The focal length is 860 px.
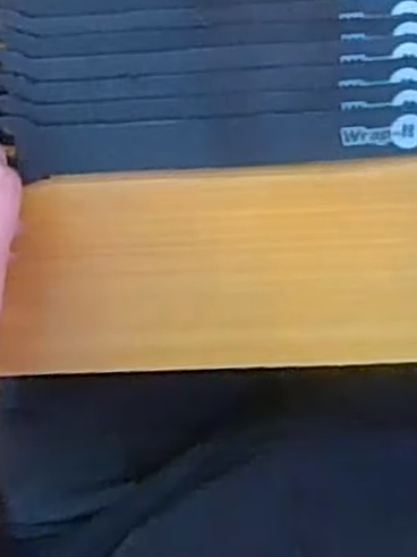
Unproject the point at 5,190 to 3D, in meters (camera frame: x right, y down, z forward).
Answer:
(-0.069, -0.030, 0.290)

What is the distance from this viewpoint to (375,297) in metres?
0.327

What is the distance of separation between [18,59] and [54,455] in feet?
0.680

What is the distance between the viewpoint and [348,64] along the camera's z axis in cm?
29.8

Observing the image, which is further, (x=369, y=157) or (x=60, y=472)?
(x=60, y=472)

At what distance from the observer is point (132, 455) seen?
1.361 ft

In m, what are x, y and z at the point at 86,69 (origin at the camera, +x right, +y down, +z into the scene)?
(-0.044, -0.076, 0.308)

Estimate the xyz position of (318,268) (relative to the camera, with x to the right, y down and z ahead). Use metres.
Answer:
(0.042, -0.004, 0.327)

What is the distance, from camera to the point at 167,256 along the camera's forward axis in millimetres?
331

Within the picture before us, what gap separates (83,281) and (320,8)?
135 mm

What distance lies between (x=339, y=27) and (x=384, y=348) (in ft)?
0.401

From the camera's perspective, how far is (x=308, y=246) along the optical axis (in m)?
0.325

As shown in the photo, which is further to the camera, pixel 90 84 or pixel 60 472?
pixel 60 472

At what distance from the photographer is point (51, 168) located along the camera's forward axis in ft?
1.043

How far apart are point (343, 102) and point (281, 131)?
24 mm

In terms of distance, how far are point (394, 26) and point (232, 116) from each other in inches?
2.58

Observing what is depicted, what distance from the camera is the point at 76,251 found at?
0.327 metres

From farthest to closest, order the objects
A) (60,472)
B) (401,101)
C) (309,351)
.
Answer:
(60,472), (309,351), (401,101)

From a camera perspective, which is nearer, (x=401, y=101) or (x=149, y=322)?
(x=401, y=101)

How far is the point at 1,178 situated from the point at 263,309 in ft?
0.364

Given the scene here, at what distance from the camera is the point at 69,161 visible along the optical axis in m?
0.317

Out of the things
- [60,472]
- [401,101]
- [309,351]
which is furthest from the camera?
[60,472]

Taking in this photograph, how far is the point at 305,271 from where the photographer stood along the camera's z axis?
32.8cm
